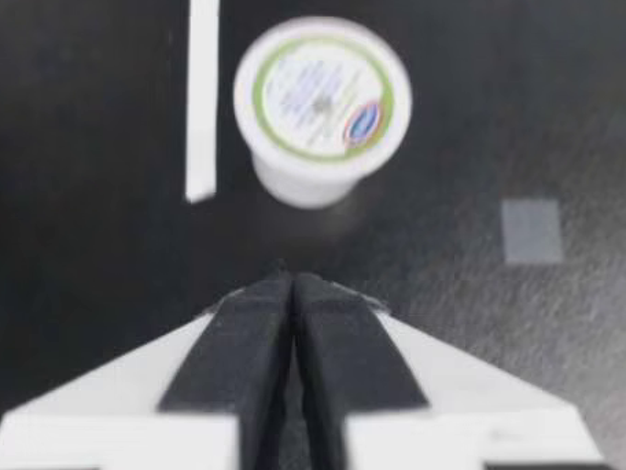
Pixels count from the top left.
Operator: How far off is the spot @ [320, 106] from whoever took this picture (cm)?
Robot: 24.6
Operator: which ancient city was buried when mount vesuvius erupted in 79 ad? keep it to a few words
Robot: pompeii, along with herculaneum
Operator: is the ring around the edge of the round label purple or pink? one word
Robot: green
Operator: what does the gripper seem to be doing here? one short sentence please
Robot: it seems to be reaching toward a small round container on a dark surface, maybe to pick it up.
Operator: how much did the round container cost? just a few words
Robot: can't tell from the photo
